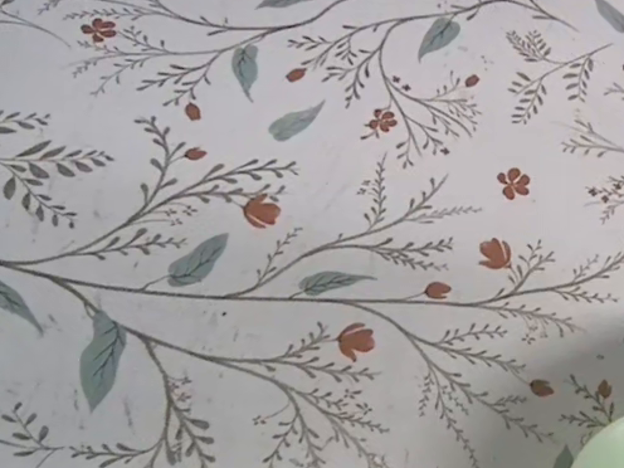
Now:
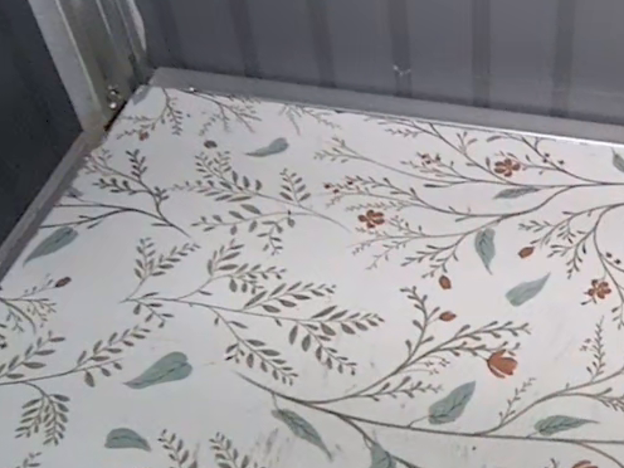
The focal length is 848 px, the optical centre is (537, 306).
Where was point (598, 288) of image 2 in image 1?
[381, 120]
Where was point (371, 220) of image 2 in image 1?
[99, 32]
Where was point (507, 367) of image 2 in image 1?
[268, 216]
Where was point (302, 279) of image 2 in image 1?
[5, 107]
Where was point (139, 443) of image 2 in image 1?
out of view
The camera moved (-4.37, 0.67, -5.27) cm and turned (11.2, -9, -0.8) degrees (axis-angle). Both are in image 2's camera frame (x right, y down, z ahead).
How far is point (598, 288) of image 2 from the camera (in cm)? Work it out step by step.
In image 1: (381, 120)
Lens distortion: small, but non-square pixels can throw off triangulation
Depth by eye ≈ 48.1 cm
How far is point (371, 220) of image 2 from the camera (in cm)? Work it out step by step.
In image 1: (99, 32)
Lens distortion: small, but non-square pixels can throw off triangulation
Depth by eye ≈ 50.7 cm
